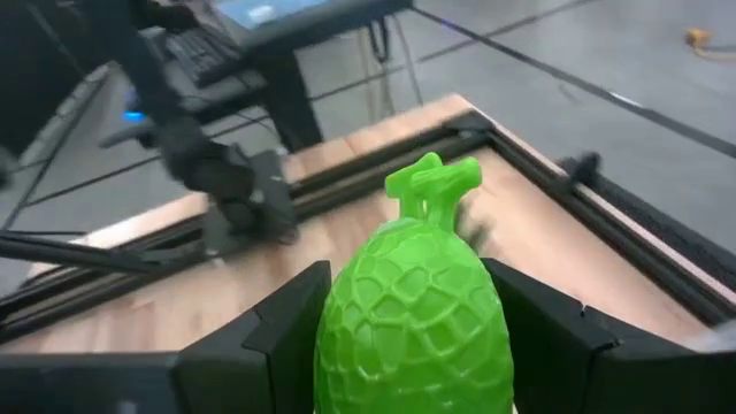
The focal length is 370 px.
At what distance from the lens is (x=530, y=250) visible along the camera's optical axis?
16.07 inches

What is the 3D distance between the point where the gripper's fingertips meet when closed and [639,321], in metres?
0.327

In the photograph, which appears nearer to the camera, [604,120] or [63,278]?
[63,278]

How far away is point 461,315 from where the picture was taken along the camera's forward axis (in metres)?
0.071

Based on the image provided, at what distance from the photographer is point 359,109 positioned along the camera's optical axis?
2.368m

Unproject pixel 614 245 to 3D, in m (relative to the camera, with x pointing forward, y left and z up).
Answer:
(0.383, -0.254, -0.038)

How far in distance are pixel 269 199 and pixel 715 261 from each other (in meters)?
0.498

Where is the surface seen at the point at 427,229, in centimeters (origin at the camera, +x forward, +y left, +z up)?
(8.7, -1.3, -0.5)

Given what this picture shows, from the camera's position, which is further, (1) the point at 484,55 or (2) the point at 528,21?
(2) the point at 528,21

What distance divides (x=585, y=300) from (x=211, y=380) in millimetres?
389

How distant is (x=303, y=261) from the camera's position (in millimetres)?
471

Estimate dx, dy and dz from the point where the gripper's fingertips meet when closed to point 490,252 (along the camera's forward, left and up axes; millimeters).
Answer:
(309, -125, -30)

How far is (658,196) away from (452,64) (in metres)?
1.708

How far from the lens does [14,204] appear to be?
2578mm

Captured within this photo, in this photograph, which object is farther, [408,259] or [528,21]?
[528,21]

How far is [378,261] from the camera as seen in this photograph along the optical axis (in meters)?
0.080

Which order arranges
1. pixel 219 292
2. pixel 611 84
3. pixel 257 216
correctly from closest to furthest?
pixel 219 292 < pixel 257 216 < pixel 611 84

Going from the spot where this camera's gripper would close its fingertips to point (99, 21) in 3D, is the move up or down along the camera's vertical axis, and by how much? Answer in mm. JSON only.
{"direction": "up", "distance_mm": 186}

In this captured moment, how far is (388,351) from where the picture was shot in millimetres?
69

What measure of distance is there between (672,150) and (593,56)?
1.049 meters

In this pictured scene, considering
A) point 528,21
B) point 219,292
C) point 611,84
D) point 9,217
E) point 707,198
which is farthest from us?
point 528,21

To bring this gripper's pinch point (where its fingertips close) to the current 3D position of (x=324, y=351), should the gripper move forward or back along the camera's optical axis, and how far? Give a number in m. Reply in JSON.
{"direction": "back", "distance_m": 0.031}

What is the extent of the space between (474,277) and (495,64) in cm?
285.8

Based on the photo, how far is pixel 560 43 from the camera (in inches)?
104.37

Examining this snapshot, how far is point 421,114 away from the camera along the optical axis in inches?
25.25

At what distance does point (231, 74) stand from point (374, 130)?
0.399 metres

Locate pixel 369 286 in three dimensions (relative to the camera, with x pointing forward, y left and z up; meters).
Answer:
(0.076, 0.000, -0.016)
